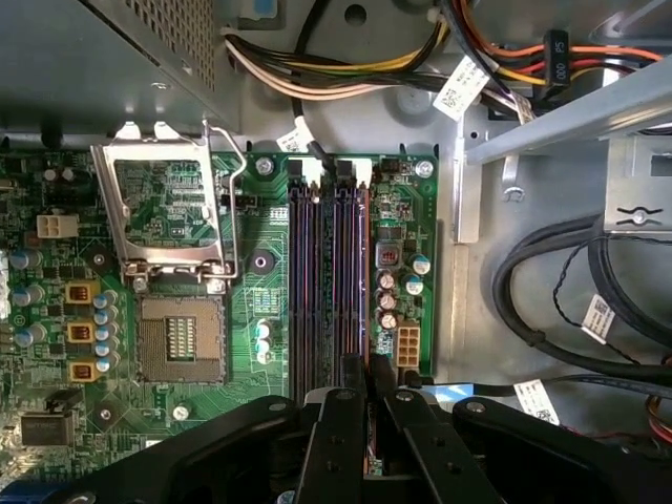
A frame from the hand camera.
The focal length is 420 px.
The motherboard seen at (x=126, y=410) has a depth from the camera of 19.7 cm.
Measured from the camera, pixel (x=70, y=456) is 19.9 cm away.
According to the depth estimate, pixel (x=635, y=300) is 20.4 cm from the camera.
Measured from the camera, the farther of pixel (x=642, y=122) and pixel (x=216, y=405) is pixel (x=216, y=405).
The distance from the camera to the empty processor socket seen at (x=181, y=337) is 19.3 cm.
